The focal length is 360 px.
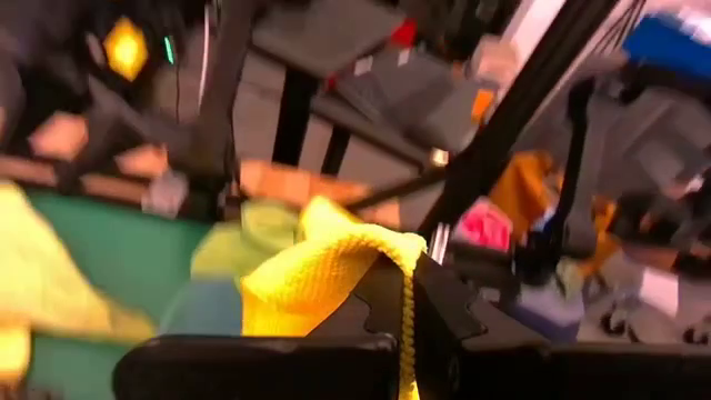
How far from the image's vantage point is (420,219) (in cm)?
60.6

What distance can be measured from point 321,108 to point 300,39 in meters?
0.18

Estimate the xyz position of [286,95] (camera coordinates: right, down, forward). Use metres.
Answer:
(-0.166, -0.248, 0.823)

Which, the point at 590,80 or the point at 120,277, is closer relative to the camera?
the point at 120,277

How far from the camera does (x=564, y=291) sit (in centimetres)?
99.5

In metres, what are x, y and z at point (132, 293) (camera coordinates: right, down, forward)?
(-0.290, 0.117, 0.457)

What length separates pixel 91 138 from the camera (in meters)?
0.25

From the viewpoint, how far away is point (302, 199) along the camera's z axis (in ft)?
2.19

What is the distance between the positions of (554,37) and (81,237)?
63.0cm

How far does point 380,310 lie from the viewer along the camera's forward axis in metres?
0.07

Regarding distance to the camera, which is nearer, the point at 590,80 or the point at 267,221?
the point at 267,221

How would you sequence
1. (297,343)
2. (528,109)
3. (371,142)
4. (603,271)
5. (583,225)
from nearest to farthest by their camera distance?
(297,343), (528,109), (583,225), (371,142), (603,271)

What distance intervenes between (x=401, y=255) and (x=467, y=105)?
990mm

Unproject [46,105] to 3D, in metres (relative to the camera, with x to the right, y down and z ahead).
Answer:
(-0.232, -0.073, 0.264)

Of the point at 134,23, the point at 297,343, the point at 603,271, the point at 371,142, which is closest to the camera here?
the point at 297,343

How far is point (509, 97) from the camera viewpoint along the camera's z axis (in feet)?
1.35

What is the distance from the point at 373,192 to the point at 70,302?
0.40m

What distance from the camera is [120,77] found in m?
0.23

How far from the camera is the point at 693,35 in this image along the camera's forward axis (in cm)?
168.0

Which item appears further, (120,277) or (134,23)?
(120,277)

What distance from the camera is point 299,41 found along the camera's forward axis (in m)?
0.84

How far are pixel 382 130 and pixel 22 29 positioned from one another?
2.157ft

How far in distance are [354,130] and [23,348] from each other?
2.109 ft
